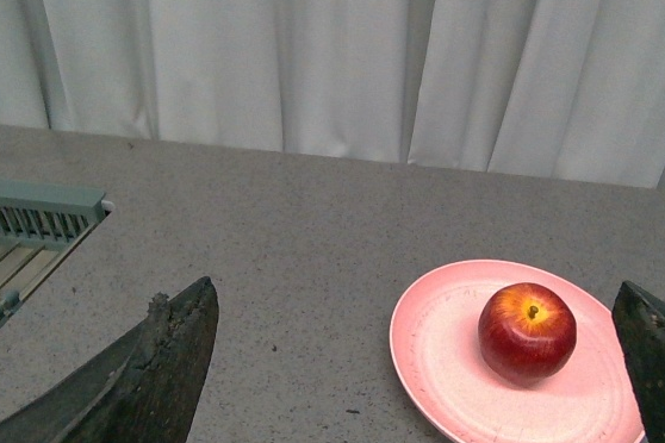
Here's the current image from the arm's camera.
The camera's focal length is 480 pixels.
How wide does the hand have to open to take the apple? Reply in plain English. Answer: 7.7 cm, roughly.
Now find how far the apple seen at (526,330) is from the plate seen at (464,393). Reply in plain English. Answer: I get 7.7 cm.
